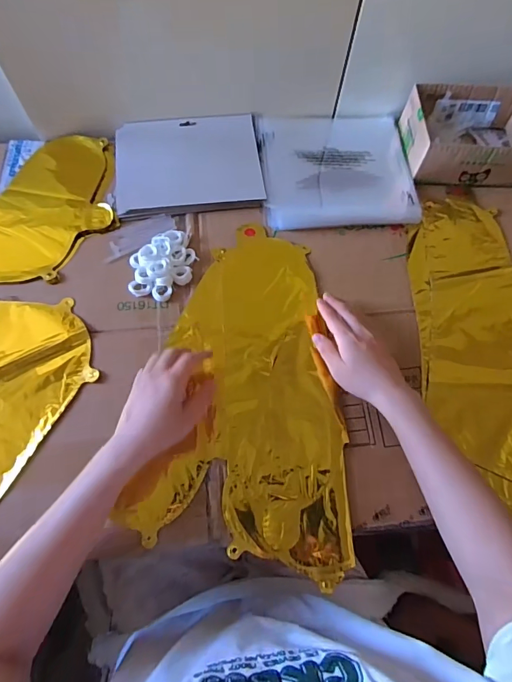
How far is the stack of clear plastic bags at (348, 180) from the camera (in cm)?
60.3
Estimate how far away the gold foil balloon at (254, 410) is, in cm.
49.6
